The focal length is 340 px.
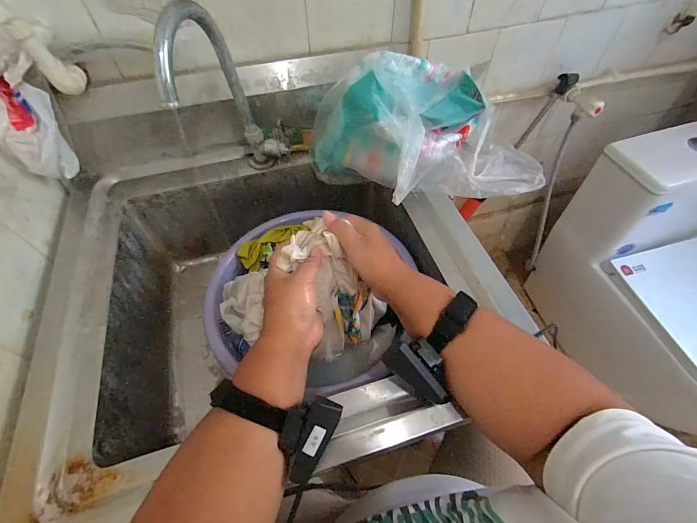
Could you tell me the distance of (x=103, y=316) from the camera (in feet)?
1.424

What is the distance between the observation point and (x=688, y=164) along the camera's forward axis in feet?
2.492

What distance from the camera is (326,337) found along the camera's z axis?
45.9 cm

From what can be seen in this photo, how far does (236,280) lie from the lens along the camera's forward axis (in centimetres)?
56.6

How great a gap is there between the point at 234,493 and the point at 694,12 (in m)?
1.167

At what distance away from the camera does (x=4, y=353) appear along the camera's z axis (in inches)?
14.75

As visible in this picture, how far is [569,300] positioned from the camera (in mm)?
1070

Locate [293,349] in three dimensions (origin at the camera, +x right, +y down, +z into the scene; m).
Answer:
(-0.054, 0.087, 0.333)

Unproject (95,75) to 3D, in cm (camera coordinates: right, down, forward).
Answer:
(-38.0, -28.0, 50.6)

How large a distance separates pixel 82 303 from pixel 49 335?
0.048 metres

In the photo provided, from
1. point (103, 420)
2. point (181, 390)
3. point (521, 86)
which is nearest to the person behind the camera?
point (103, 420)

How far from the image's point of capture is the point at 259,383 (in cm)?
30.8

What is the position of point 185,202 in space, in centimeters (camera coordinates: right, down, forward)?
(-29.2, -10.5, 60.3)

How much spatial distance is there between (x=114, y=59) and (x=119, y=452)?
549mm

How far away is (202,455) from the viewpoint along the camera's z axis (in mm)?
276

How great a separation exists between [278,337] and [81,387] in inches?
9.78

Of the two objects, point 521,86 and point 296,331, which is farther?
point 521,86

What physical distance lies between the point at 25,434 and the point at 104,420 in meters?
0.067

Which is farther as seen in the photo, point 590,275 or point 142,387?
point 590,275

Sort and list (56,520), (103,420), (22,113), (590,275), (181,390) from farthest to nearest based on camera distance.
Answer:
(590,275)
(181,390)
(22,113)
(103,420)
(56,520)

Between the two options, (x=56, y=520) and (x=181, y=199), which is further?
(x=181, y=199)

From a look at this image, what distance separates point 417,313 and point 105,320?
0.394 meters

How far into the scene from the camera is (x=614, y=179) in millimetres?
782
